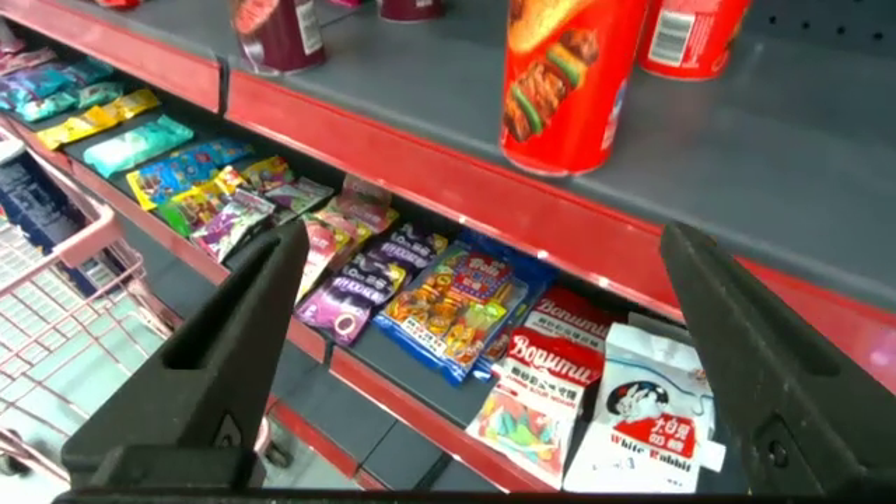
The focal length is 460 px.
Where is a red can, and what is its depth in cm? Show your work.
Pixel: (567, 84)
Edge pixels: (503, 81), (623, 90)
Apparent span = sqrt((623 - 503)^2 + (90 - 81)^2) = 120 px
Physical span ≈ 5.8 cm
Distance from the camera = focal length * physical span / apparent span = 460 * 5.8 / 120 = 22.2 cm
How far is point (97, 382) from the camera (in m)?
1.216
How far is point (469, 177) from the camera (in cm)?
27.1
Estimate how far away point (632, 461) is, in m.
0.528
